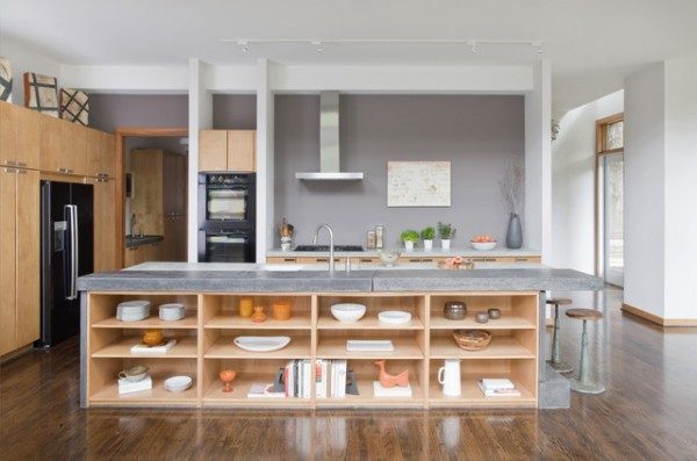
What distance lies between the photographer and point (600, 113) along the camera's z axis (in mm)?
8414

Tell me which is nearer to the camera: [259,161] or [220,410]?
[220,410]

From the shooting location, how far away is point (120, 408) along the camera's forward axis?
3238mm

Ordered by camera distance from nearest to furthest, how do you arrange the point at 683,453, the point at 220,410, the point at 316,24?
the point at 683,453
the point at 220,410
the point at 316,24

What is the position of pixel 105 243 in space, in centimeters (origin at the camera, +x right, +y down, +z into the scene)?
(-271, 14, 558)

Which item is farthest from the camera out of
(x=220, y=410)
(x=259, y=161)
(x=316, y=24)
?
(x=259, y=161)

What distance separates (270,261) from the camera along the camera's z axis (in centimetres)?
544

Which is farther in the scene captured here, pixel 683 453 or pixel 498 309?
pixel 498 309

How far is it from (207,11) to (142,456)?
3435mm

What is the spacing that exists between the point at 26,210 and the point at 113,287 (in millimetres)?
1894

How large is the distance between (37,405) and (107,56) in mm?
3798

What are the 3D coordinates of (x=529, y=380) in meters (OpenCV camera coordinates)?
(1.20, 0.99, 3.32)

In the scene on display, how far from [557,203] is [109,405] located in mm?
7651

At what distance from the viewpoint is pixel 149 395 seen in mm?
3275

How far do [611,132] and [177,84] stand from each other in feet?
22.4

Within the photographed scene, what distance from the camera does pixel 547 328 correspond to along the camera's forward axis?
18.1 feet

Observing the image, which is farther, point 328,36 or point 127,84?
point 127,84

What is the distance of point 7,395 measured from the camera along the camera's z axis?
3512 mm

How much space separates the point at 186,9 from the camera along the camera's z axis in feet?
13.8

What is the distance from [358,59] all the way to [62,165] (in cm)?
323

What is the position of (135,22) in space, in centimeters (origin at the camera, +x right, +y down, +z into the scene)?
(-191, -186, 448)

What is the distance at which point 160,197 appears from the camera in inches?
300

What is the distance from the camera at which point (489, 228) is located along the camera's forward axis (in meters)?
6.16
